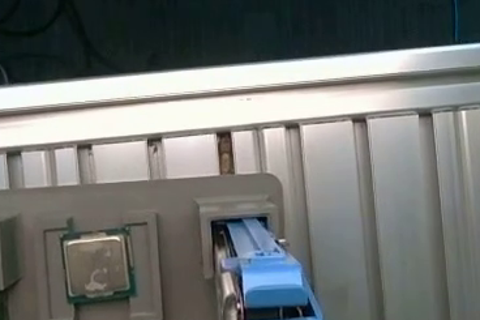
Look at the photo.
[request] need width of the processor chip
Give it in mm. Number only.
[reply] 34
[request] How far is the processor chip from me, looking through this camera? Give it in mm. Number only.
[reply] 275
